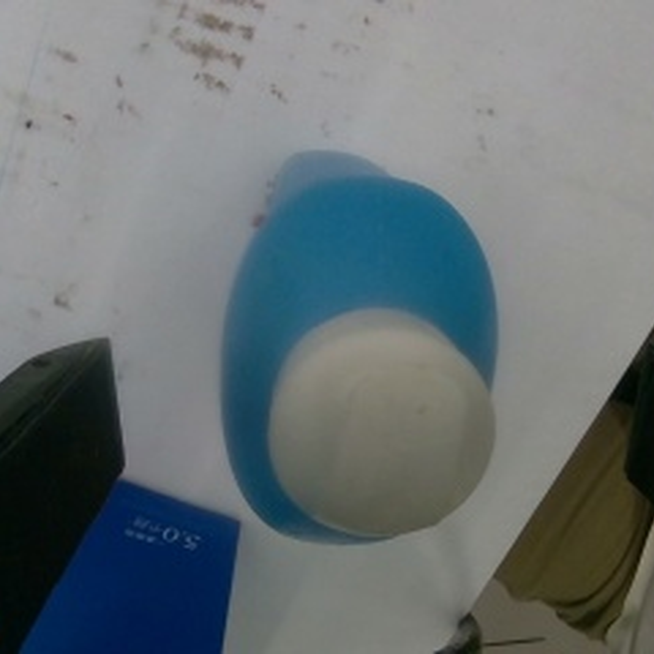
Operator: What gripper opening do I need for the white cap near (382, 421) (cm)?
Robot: 3.0 cm
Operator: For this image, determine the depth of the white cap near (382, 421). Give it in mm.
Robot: 75 mm
